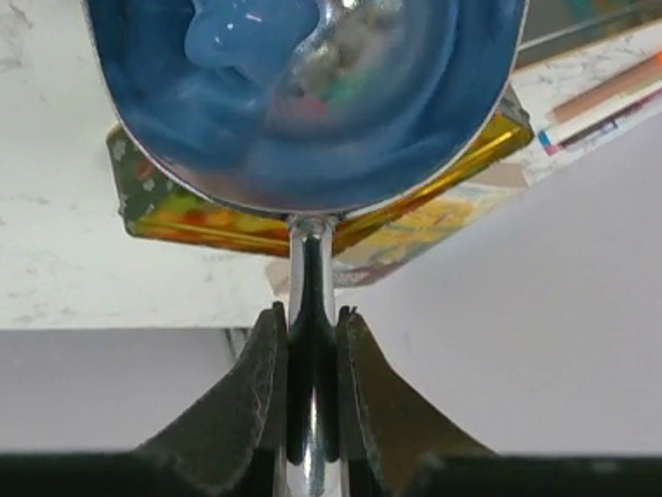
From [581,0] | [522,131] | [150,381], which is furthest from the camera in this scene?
[150,381]

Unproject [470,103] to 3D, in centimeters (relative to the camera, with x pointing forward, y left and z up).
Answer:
(12.8, -2.6, 2.8)

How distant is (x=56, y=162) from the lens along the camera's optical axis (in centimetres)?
36.1

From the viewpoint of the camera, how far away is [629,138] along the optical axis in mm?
566

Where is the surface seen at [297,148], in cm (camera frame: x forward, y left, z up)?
(13.1, 0.6, 1.9)

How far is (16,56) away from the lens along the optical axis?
0.281 m

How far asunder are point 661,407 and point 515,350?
0.418 ft

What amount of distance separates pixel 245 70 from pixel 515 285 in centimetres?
53.3

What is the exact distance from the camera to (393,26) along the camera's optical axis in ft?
0.391

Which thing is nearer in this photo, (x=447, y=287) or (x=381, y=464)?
(x=381, y=464)

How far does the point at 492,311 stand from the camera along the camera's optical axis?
0.630 metres

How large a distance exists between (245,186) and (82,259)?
38.1 cm

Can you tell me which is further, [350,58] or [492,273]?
[492,273]

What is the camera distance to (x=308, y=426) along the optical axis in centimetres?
11.6

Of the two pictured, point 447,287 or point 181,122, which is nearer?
point 181,122

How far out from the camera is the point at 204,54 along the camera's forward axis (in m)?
0.118

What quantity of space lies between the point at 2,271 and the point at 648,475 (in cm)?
48.9

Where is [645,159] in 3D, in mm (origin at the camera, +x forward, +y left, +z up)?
(556, -259, 74)

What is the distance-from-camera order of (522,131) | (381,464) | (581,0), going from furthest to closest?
(522,131)
(581,0)
(381,464)

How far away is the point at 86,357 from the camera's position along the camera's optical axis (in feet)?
2.191

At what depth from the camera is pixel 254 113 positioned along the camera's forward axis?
0.127 metres

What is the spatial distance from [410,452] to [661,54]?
46.0cm

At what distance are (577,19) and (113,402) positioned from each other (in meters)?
0.550
